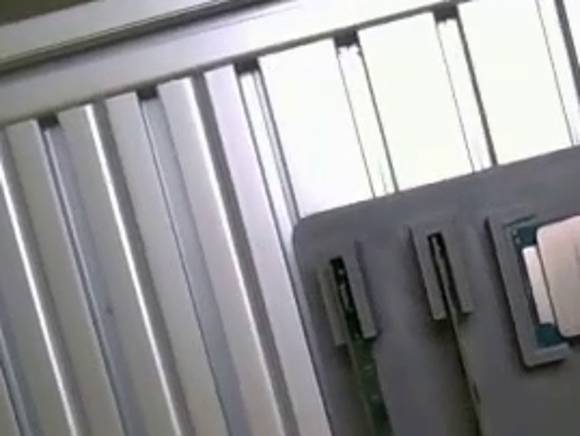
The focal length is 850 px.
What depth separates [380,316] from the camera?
12.58 inches

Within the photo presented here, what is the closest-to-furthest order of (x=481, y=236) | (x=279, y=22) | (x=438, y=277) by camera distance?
(x=438, y=277), (x=481, y=236), (x=279, y=22)

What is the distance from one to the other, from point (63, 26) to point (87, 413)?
150mm

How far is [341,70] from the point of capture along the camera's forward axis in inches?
13.42

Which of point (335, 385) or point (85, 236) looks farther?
point (85, 236)

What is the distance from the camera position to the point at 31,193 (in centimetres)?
35.4

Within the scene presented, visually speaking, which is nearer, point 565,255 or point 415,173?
point 565,255

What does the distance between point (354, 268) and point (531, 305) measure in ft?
0.218

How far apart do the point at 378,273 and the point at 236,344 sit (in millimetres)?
63

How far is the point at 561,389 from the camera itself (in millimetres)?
306

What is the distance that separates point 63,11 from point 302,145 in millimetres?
105

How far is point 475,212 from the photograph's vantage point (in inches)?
12.53

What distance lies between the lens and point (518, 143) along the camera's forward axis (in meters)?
0.325

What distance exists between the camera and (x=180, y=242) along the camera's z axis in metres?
0.346

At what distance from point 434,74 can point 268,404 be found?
144 millimetres

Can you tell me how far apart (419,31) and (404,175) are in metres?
0.056

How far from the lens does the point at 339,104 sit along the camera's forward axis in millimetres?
338

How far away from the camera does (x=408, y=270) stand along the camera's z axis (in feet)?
1.048

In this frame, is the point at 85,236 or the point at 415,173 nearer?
the point at 415,173

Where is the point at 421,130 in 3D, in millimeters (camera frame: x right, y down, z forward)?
(51, -33, 332)

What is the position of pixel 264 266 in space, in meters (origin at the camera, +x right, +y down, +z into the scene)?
(-0.009, 0.019, 0.336)

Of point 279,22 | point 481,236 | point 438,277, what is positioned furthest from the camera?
point 279,22

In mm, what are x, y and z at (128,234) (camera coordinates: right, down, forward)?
(-63, 7, 348)
